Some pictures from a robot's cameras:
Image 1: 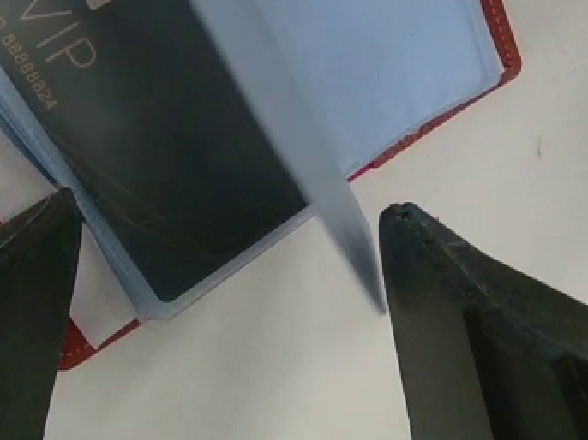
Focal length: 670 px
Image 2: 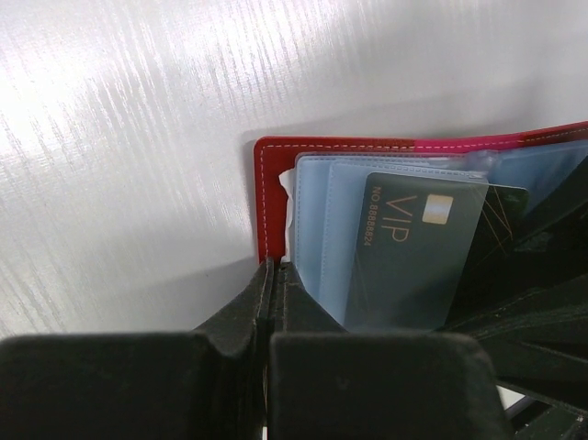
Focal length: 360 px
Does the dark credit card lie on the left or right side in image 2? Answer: Right.
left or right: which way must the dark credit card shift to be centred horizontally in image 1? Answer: Right.
